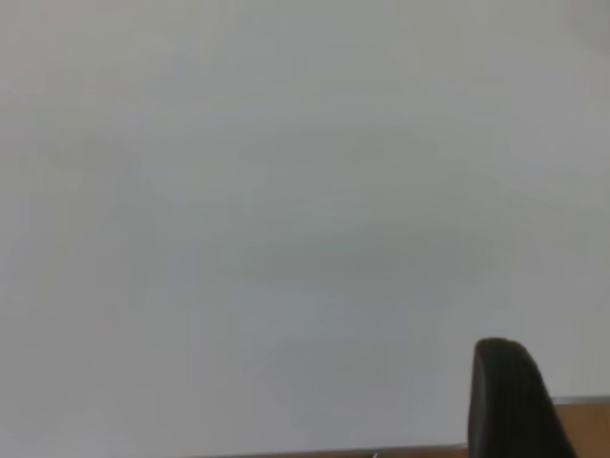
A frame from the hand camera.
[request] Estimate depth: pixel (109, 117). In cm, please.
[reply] approx. 54.2 cm
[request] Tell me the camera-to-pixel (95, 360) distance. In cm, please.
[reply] approx. 46.9 cm
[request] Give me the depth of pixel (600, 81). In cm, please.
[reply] approx. 52.9 cm
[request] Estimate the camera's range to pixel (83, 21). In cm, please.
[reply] approx. 58.0 cm
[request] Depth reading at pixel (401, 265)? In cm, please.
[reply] approx. 48.0 cm
